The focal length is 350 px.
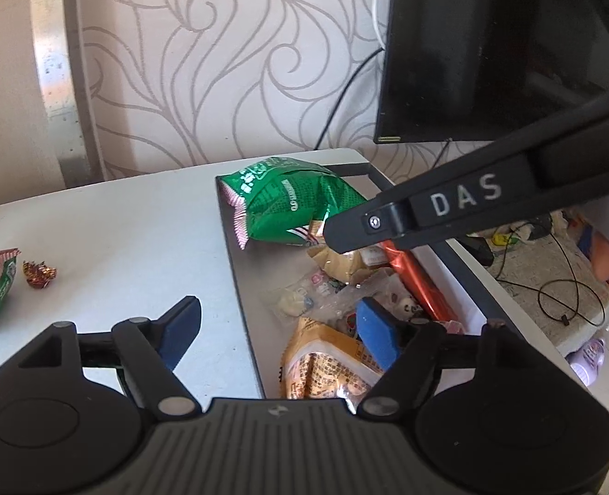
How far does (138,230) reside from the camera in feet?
1.05

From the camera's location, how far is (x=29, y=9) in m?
0.26

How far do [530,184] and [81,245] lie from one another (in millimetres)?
356

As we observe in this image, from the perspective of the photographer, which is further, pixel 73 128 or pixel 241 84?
pixel 241 84

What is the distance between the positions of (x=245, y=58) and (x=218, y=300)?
385mm

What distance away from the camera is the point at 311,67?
0.51 meters

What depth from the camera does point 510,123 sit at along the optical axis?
62.2 centimetres

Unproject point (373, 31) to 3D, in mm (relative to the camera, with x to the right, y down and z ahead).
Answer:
(124, -361, 496)

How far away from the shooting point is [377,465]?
44 millimetres

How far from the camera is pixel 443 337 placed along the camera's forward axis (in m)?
0.10

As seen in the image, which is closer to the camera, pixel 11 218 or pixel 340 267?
pixel 340 267

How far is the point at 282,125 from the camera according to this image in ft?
1.82

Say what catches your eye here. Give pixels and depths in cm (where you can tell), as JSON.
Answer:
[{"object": "lilac slipper", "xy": [588, 356]}, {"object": "pale grey counter", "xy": [118, 247], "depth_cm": 29.7}]

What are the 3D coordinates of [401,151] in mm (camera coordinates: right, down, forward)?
(201, -193, 673)

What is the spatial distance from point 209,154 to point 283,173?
1.056ft

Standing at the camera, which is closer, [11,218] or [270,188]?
[270,188]

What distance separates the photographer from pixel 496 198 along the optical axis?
2.86 inches

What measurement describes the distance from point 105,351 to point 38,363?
20mm
